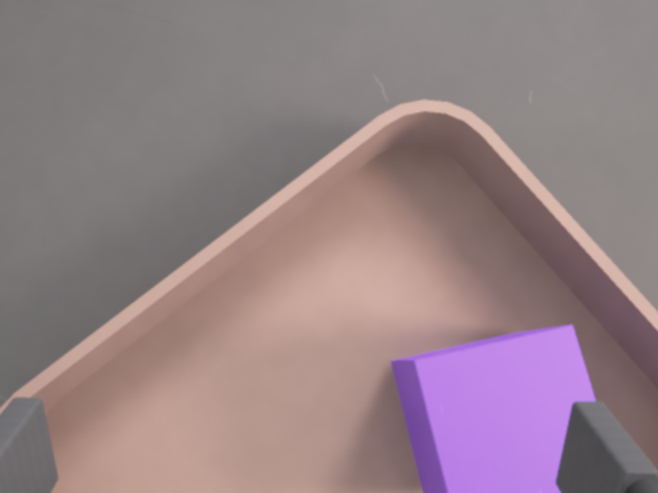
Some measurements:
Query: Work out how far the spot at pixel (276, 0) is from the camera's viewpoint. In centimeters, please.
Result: I'd say 25.5 cm.
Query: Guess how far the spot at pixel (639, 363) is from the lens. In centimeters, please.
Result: It's 22.2 cm away.
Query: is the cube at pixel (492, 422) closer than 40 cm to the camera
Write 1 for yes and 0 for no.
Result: 1
